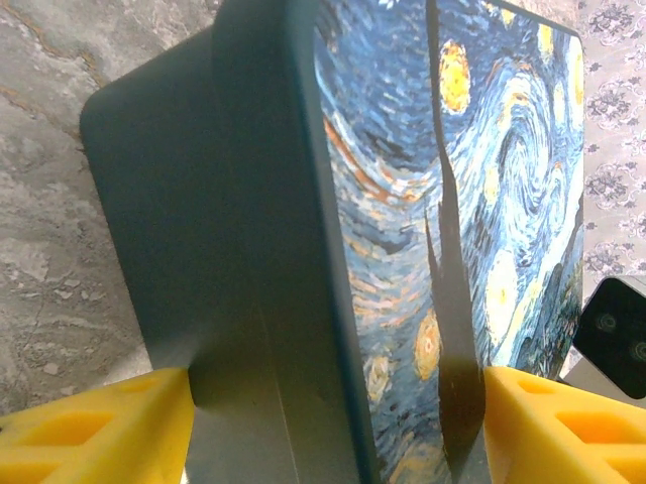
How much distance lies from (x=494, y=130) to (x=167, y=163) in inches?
2.62

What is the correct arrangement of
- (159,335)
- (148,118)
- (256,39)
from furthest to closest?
(159,335)
(148,118)
(256,39)

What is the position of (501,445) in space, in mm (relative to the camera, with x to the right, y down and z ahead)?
(35, 41, 80)

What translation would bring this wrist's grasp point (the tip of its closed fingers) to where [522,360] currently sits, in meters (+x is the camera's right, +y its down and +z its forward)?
(0.055, -0.001, 0.022)

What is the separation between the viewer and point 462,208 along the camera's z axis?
0.07 m

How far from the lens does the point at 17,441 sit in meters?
0.06

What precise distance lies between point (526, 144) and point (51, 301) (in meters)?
0.12

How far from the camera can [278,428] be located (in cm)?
6.9

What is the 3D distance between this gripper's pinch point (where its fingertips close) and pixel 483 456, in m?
0.04

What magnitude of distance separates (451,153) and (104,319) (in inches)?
3.54

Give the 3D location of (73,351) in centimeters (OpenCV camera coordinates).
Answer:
(-6.1, 2.6, 9.3)

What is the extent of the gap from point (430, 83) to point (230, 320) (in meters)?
0.05

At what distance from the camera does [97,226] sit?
96mm

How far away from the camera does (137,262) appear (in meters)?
0.09

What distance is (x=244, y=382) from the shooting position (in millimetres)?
72

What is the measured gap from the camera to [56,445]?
6.2 cm

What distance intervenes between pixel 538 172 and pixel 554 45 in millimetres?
41

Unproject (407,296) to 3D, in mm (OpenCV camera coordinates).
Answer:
(12, 8, 62)

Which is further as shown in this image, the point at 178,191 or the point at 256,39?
the point at 178,191

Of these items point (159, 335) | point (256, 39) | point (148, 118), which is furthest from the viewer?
point (159, 335)

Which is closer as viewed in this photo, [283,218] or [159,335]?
[283,218]

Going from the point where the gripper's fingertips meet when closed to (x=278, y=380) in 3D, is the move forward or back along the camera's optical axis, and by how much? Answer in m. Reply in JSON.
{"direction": "back", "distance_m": 0.029}

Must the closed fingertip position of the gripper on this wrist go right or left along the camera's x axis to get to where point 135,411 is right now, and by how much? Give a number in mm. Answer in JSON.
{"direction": "left", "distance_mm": 35}

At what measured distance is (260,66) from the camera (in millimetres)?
46

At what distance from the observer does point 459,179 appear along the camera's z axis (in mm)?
73
